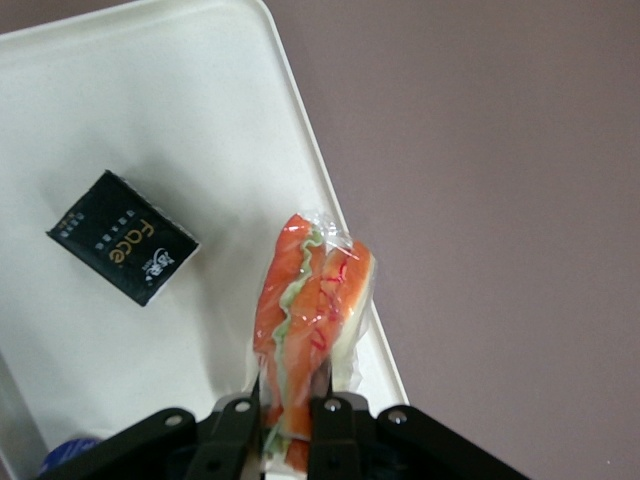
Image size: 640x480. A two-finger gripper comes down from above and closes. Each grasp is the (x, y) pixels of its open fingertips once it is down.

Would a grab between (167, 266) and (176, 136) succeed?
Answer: No

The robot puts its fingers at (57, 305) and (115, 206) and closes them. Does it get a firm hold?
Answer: No

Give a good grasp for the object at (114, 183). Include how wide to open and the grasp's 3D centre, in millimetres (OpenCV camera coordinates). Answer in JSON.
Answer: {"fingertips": [[95, 282], [173, 195]], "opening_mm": 78, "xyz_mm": [-129, -1, 261]}

